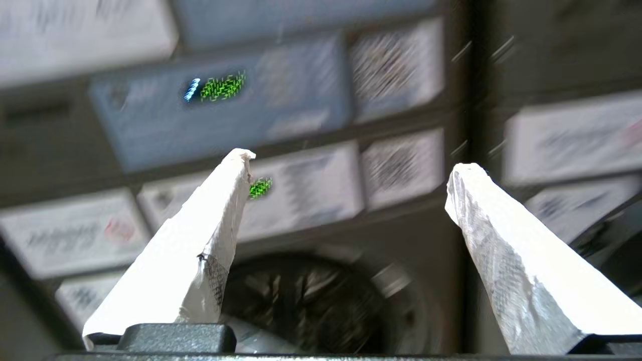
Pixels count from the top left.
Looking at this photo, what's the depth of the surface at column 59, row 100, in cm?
About 33.5 cm
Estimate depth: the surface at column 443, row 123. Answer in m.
About 0.412 m
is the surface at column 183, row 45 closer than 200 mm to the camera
No
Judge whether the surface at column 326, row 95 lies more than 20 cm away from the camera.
Yes
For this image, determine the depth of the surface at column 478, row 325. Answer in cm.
About 64.7 cm
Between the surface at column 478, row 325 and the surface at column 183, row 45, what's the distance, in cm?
About 69.7 cm
